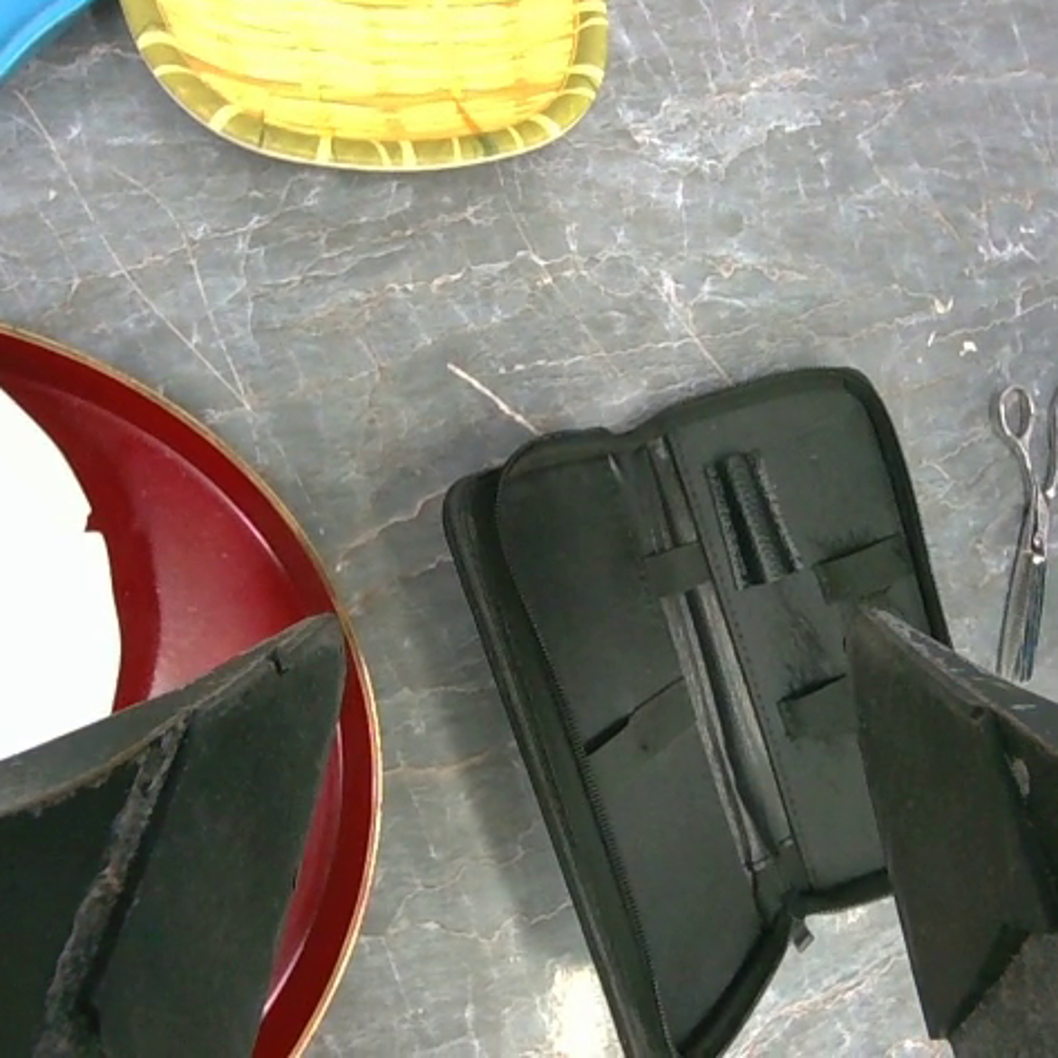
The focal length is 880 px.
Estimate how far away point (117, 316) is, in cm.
29.8
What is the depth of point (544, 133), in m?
0.318
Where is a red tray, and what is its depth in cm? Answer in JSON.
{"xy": [215, 564], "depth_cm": 29.7}
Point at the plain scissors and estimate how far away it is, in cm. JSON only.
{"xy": [1030, 560], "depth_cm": 43.1}
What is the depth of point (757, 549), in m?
0.360
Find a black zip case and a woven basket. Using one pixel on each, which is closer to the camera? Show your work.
Black zip case: pixel (667, 575), depth ≈ 35.2 cm
Woven basket: pixel (334, 74), depth ≈ 31.9 cm
Comparison: 31.9 < 35.2
Answer: woven basket
